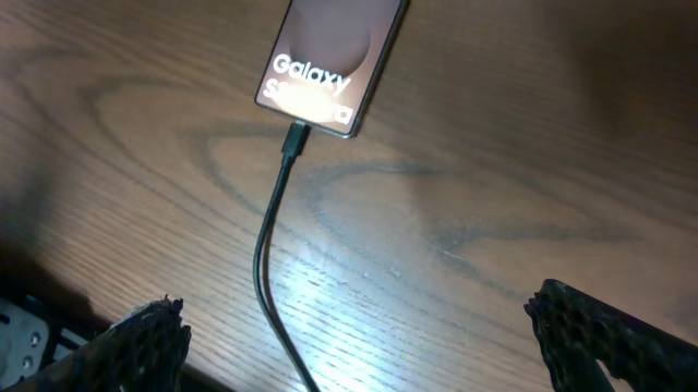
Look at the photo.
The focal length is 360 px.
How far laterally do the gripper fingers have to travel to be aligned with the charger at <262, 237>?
6.0 cm left
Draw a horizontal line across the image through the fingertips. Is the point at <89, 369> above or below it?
Below
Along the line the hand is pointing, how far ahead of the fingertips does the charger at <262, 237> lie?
About 14.3 cm
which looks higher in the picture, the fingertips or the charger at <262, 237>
The charger at <262, 237>
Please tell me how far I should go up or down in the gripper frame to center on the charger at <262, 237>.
6.1 cm down
